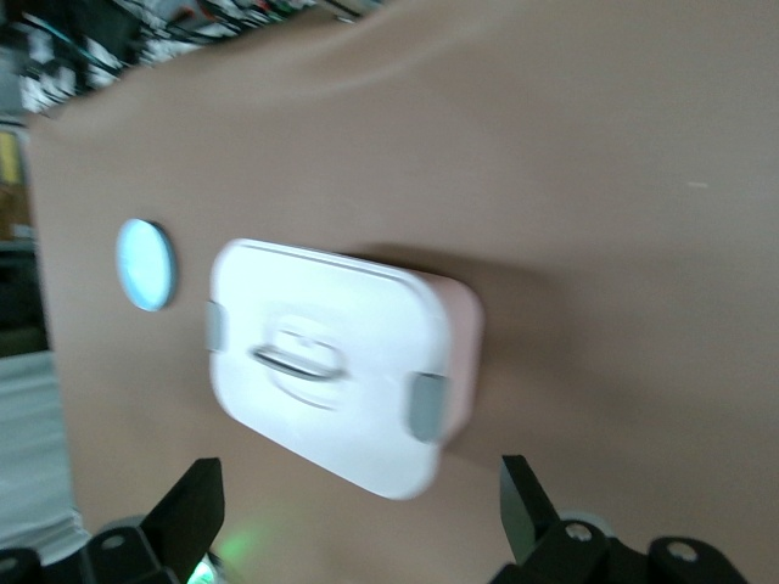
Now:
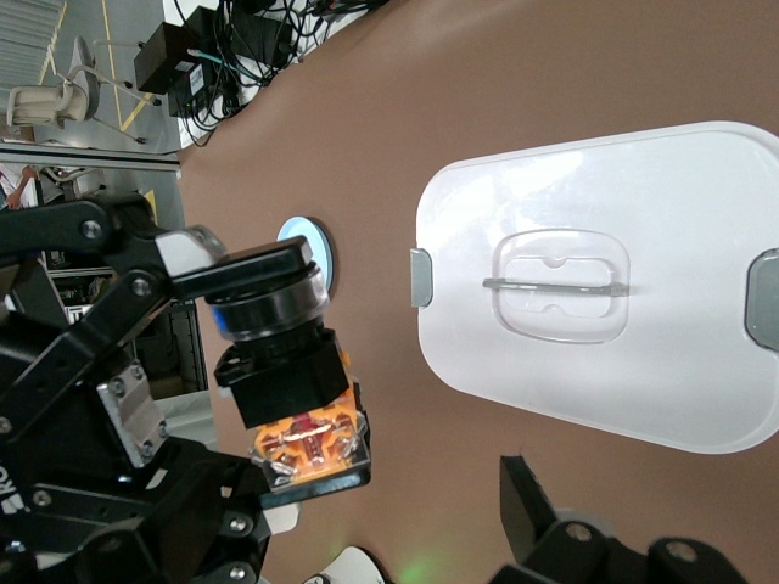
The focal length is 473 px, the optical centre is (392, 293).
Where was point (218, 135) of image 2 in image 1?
[67, 111]
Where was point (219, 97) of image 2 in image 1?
[68, 73]
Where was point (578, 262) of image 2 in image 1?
[318, 347]
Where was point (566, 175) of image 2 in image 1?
[315, 279]
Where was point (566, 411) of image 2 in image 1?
[308, 453]
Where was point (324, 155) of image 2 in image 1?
[169, 166]
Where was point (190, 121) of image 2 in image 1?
[35, 84]
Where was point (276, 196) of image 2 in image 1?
[125, 191]
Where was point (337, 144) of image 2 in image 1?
[181, 159]
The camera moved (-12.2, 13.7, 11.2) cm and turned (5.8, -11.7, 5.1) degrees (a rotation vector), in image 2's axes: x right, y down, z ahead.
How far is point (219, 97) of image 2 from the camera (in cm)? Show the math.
In image 1: (68, 73)
Lens distortion: small
With the camera's turn undone = (68, 73) rotated by (-5.8, 11.7, -5.1) degrees = (189, 170)
Disparity in y = 170 - 97 = 73 px
Pixels from centre = 170 - 293 = -123 px
Depth = (focal length * move down - pixels from centre * move ahead) / disparity = (473 * 13.7 - (-123) * 11.2) / 73 = (6480.1 - (-1377.6)) / 73 = 7857.7 / 73 = 107.6 cm
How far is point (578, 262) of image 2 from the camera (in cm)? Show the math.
In image 1: (318, 347)
Lens distortion: small
With the camera's turn undone = (318, 347) rotated by (-5.8, 11.7, -5.1) degrees = (422, 398)
Disparity in x = 422 - 578 = -156 px
Pixels from centre = 422 - 392 = 30 px
Depth = (focal length * move right - pixels from centre * move ahead) / disparity = (473 * (-12.2) - 30 * 11.2) / (-156) = (-5770.6 - 336) / (-156) = -6106.6 / (-156) = 39.1 cm
